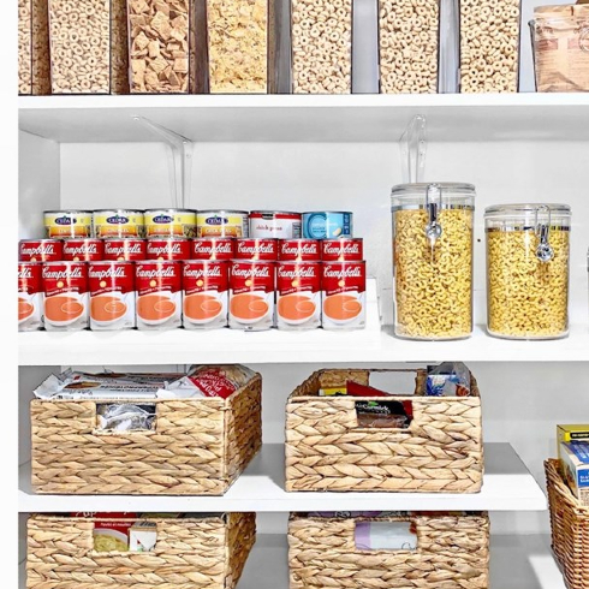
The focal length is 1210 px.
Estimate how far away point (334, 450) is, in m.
1.756
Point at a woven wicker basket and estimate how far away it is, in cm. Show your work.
Pixel: (147, 456)
Edge pixels: (34, 456), (260, 436)
Size in pixels = √((260 − 34)² + (456 − 436)²) = 227 px
Actual size ≈ 32.8 cm
Distance from the camera = focal length × actual size / size in pixels = 1210 × 32.8 / 227 = 174.8 cm
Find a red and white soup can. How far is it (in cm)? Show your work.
Pixel: (251, 295)
Edge pixels: (251, 329), (253, 261)
Size in pixels = √((253 − 251)² + (329 − 261)²) = 68 px
Actual size ≈ 10.1 cm
Distance from the camera = focal length × actual size / size in pixels = 1210 × 10.1 / 68 = 179.7 cm
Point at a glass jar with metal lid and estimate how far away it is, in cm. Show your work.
Pixel: (433, 260)
Edge pixels: (433, 184), (433, 339)
Size in pixels = 339 − 184 = 155 px
Actual size ≈ 22.9 cm
Distance from the camera = focal length × actual size / size in pixels = 1210 × 22.9 / 155 = 178.8 cm
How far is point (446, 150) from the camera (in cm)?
208.6
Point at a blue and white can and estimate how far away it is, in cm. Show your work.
Pixel: (327, 225)
Edge pixels: (303, 226), (351, 222)
Size in pixels = √((351 − 303)² + (226 − 222)²) = 48 px
Actual size ≈ 7.4 cm
Distance from the camera = focal length × actual size / size in pixels = 1210 × 7.4 / 48 = 186.5 cm
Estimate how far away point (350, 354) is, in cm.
174.5
